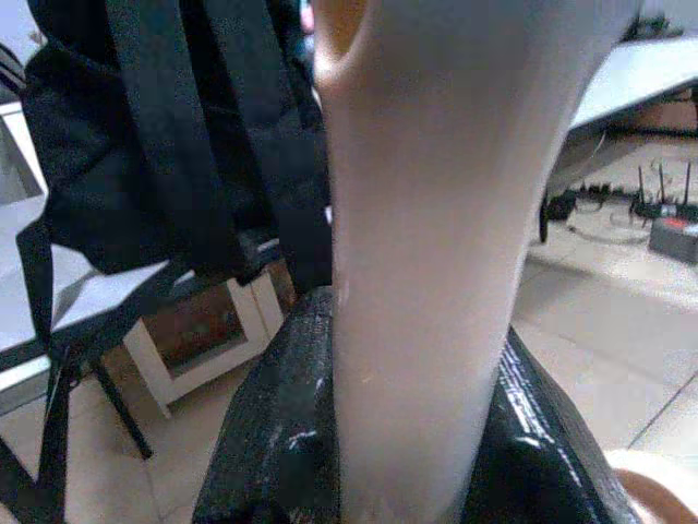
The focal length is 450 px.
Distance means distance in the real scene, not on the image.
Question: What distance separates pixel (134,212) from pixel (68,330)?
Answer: 109 mm

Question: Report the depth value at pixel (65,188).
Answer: 375 mm

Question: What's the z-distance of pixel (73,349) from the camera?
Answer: 360 mm

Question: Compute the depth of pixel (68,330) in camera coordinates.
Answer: 353 mm

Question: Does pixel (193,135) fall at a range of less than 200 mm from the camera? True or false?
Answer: False

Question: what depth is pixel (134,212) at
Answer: 383 mm

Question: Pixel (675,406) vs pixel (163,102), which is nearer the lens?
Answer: Pixel (163,102)

